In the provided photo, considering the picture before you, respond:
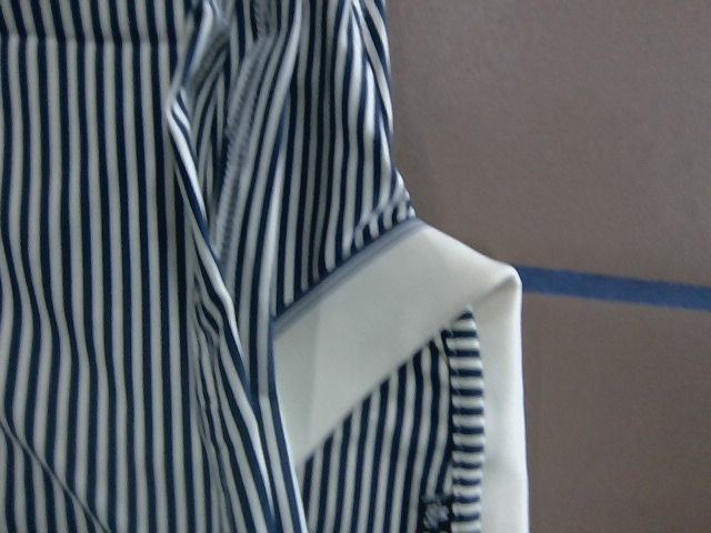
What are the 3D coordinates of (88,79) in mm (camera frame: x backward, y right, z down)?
(-174, -91, -63)

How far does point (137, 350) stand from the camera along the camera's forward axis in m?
0.18

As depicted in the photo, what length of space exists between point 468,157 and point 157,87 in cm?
11.4

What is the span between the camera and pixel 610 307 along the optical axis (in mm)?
202

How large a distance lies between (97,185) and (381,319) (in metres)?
0.11

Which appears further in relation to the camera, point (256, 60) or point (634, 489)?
point (634, 489)

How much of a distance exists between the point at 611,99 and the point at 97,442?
22.9cm

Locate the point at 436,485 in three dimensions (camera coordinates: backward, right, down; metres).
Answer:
(-0.185, 0.029, 0.080)

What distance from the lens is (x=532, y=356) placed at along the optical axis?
19.8cm

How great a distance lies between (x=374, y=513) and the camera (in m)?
0.18

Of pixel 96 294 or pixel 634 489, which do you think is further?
pixel 634 489

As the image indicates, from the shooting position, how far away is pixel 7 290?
6.79 inches

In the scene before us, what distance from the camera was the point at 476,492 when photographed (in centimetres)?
18.6

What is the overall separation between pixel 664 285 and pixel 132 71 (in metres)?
0.21

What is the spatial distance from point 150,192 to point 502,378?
0.14 m

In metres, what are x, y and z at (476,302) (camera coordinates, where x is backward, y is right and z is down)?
(-0.186, 0.043, 0.014)

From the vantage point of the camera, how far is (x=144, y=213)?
17.7 centimetres

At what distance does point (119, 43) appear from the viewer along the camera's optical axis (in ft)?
0.57

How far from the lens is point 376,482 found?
185 mm

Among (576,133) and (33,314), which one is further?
(576,133)

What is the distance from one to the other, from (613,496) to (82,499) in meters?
0.20
